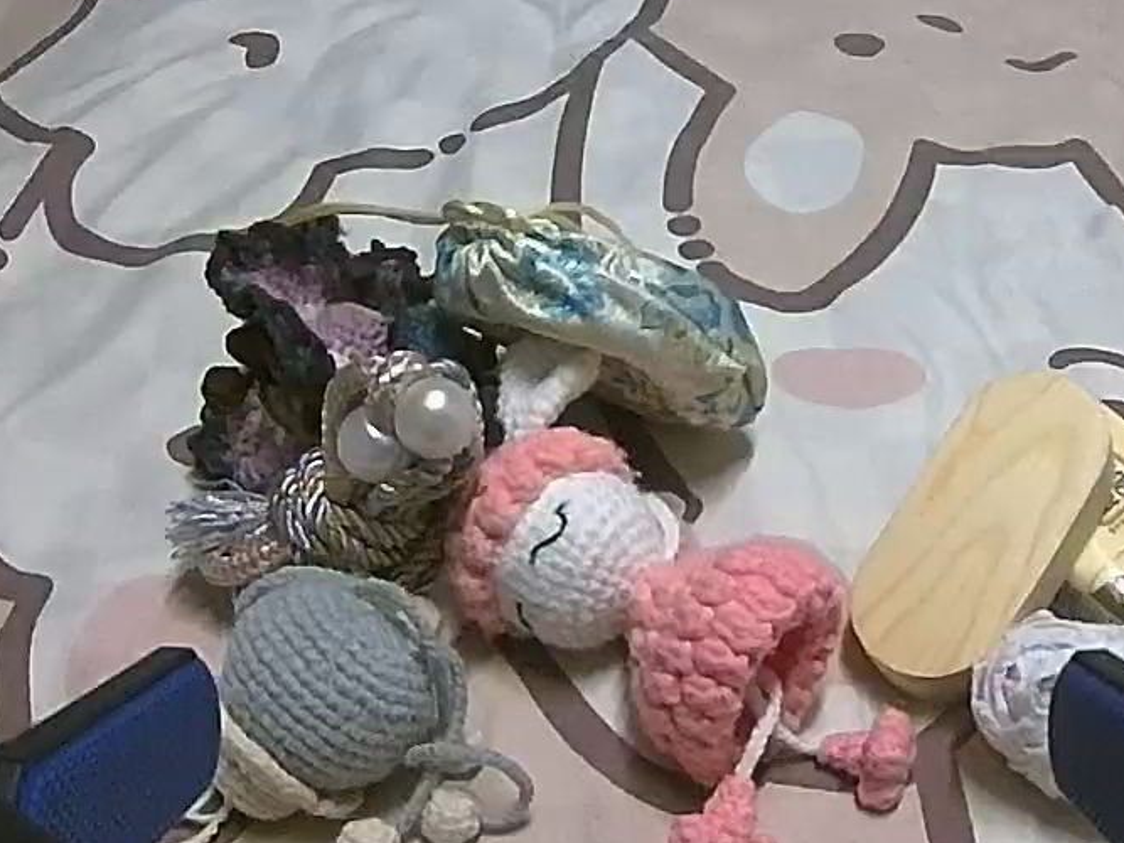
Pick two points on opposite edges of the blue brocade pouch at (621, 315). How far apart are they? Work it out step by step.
Actual size ~ 10.0 cm
Opposite edges: (442, 222), (768, 392)
Apparent size = sqrt((768 - 442)**2 + (392 - 222)**2) = 368 px
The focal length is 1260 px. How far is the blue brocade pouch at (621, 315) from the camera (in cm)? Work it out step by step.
Distance = focal length * actual size / apparent size = 1260 * 10.0 / 368 = 34.2 cm
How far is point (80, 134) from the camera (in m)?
0.498
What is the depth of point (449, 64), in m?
0.542
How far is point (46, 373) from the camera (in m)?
0.394
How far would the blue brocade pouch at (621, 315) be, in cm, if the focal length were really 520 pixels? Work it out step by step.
Distance = focal length * actual size / apparent size = 520 * 10.0 / 368 = 14.1 cm
